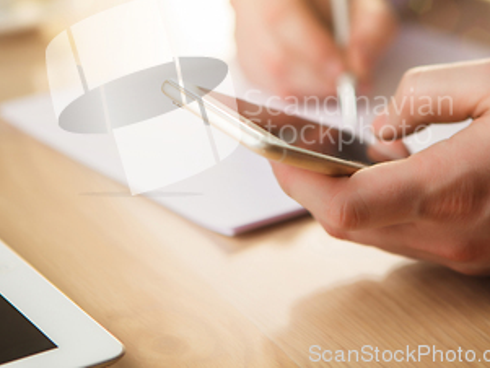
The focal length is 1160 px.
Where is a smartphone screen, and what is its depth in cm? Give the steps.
Location: (305, 131)
Endpoints: (204, 92), (386, 160)
Size in the image = √((386 - 204)² + (160 - 92)²) = 194 px
Physical size ≈ 9.5 cm
Depth = focal length · physical size / size in the image = 1160 · 9.5 / 194 = 56.8 cm
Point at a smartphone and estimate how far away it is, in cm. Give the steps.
Location: (277, 132)
Endpoints: (163, 92), (383, 160)
Size in the image = √((383 - 163)² + (160 - 92)²) = 230 px
Physical size ≈ 10.3 cm
Depth = focal length · physical size / size in the image = 1160 · 10.3 / 230 = 51.9 cm
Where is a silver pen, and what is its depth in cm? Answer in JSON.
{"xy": [342, 35], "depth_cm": 81.2}
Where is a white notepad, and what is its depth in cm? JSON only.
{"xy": [238, 173], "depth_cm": 64.3}
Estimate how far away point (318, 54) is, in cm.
76.8
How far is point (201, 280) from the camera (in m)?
0.574
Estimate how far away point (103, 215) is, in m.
0.624
